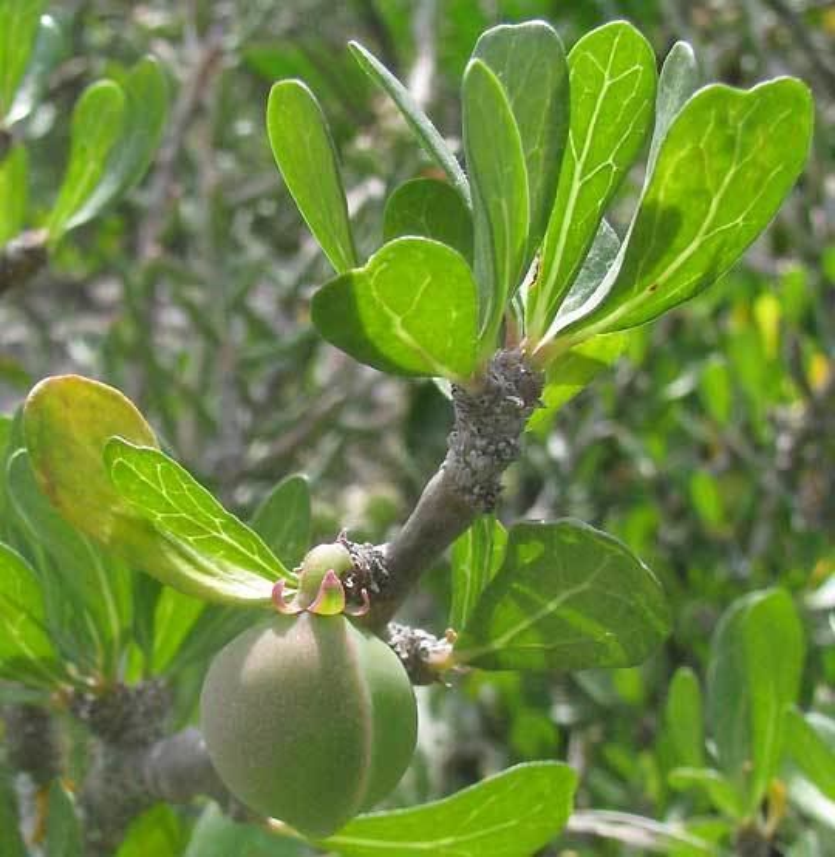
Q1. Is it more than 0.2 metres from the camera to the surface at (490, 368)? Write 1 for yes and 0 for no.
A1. 0

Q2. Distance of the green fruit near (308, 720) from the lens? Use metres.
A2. 0.106

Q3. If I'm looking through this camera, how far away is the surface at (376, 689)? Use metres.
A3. 0.109

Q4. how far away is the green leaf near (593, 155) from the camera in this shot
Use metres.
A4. 0.114

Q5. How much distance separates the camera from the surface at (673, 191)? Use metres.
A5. 0.108

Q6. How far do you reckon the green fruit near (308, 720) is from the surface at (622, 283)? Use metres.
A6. 0.030

